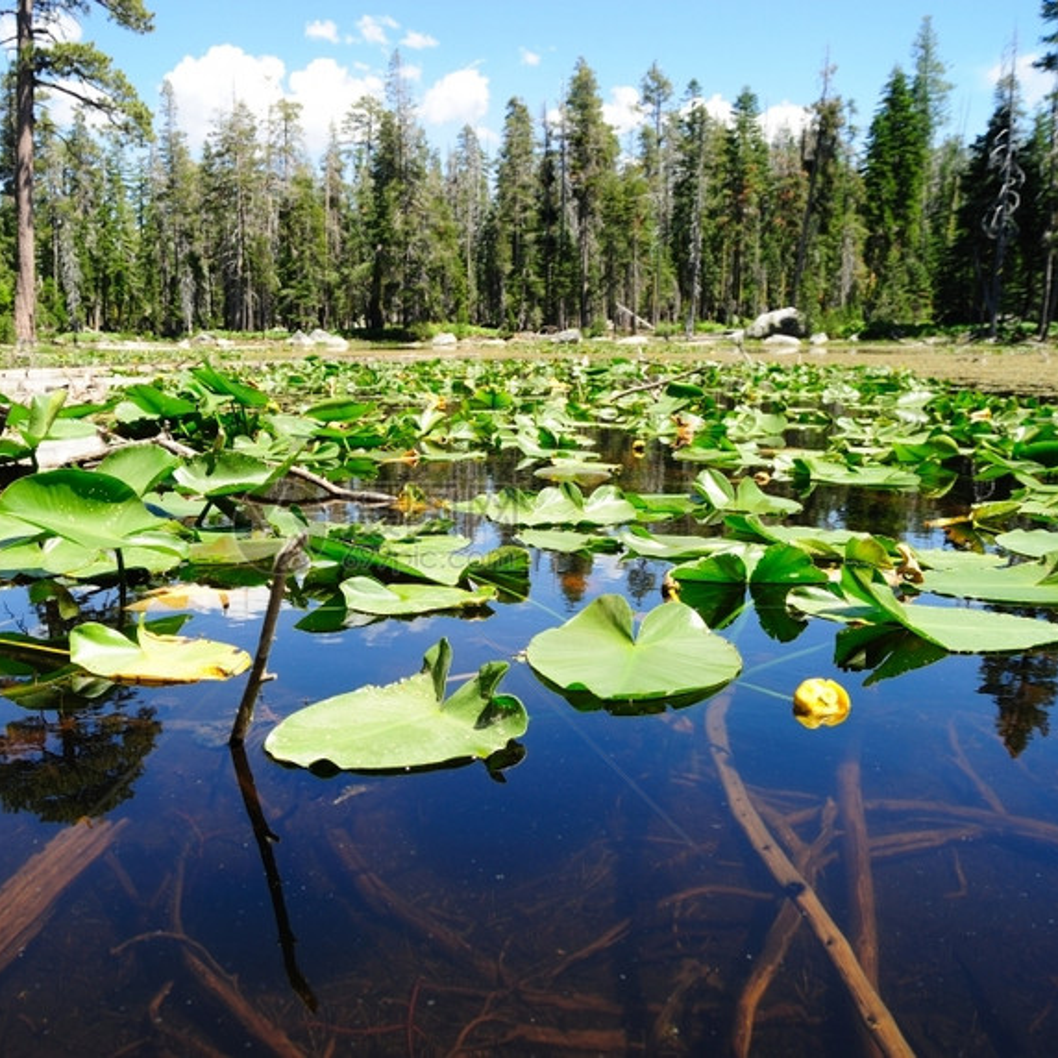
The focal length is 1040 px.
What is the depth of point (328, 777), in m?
0.84
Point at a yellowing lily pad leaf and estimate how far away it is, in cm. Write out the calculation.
Pixel: (404, 722)
Opposite edges: (265, 746), (520, 703)
Apparent span = √((520 - 265)² + (746 - 703)²) = 259 px
Physical span ≈ 22.1 cm
Depth = focal length × physical span / apparent span = 1040 × 22.1 / 259 = 88.7 cm
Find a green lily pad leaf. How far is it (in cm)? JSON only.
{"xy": [925, 618], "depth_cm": 113.7}
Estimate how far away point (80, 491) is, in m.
1.08
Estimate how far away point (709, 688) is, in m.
1.00
